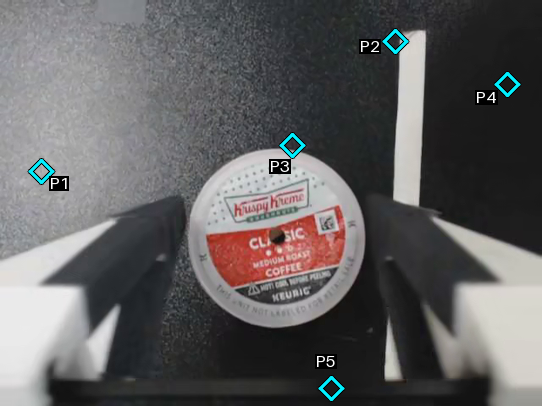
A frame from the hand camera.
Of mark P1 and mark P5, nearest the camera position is mark P5.
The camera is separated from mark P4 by 0.189 metres.
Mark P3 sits 0.192 metres from the camera.
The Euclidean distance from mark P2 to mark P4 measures 0.042 metres.
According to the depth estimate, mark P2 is 0.192 metres from the camera.
